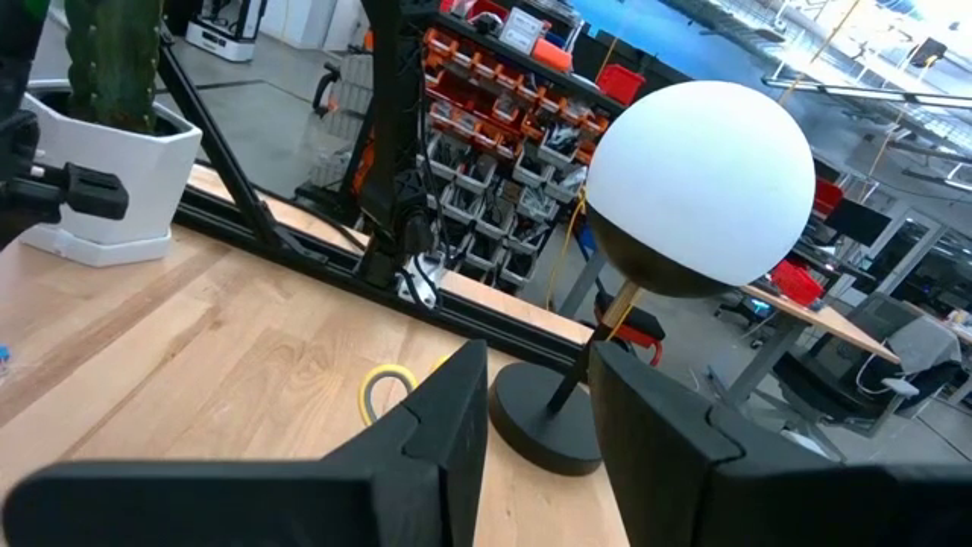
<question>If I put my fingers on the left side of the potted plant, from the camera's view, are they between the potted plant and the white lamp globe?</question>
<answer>No.</answer>
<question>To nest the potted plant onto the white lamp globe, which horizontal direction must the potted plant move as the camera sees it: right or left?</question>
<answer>Right.</answer>
